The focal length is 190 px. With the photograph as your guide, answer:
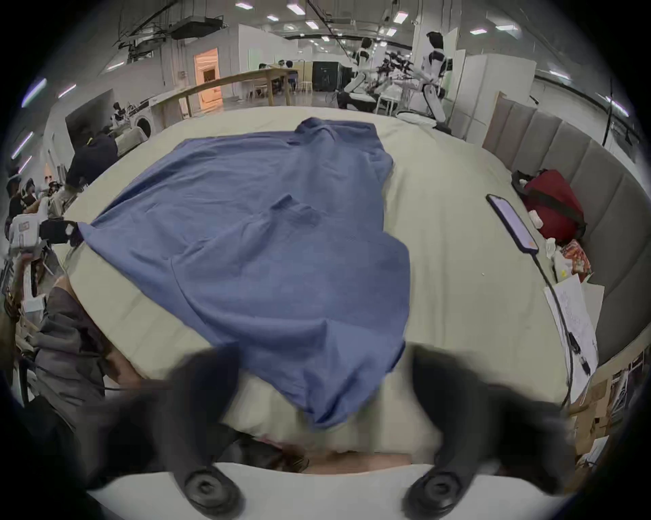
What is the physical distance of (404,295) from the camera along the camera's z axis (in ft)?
0.53

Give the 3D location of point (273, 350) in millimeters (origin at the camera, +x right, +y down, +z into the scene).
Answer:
(-39, 66, 128)

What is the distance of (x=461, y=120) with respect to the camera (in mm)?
2114

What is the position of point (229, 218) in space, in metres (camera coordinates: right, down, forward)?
(-0.118, -0.051, 0.213)

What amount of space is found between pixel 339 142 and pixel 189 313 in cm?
38.1

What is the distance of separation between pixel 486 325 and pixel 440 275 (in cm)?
7.8

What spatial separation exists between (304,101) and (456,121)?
12.229 feet

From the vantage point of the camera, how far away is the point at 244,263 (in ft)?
0.57

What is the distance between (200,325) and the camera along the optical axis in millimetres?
136

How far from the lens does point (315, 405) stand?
0.344 feet

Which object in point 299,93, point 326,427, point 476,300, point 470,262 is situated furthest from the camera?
point 299,93

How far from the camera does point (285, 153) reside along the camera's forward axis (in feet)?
1.08

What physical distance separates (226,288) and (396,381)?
160 millimetres

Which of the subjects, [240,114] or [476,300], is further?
[240,114]

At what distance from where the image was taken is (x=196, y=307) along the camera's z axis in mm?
138

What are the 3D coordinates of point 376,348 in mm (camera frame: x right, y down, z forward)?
(38, 65, 129)

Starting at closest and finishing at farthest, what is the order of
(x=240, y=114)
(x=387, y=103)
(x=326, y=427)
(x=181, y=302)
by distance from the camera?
1. (x=326, y=427)
2. (x=181, y=302)
3. (x=240, y=114)
4. (x=387, y=103)

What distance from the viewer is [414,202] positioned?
265mm

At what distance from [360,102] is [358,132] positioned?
3.42m

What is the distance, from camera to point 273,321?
138mm

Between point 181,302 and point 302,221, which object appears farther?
point 302,221

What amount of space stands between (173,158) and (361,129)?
1.610ft
